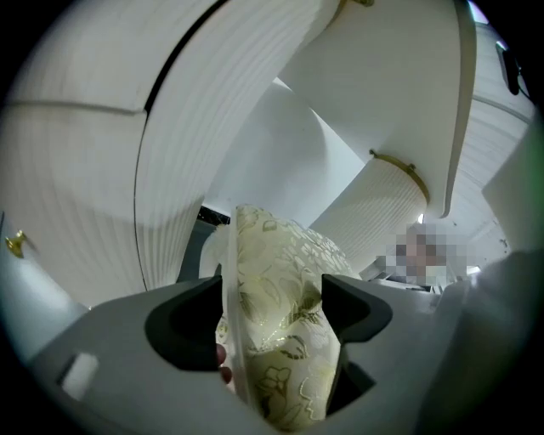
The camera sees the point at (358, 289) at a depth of 0.065 meters.
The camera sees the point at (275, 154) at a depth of 0.522 meters.
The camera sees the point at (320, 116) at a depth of 0.450 meters.
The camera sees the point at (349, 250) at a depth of 0.367 meters.
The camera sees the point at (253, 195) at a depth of 0.619 meters.
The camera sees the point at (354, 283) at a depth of 0.074 meters.
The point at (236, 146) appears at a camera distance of 0.469 meters.
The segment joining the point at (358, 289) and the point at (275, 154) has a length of 0.555 meters.
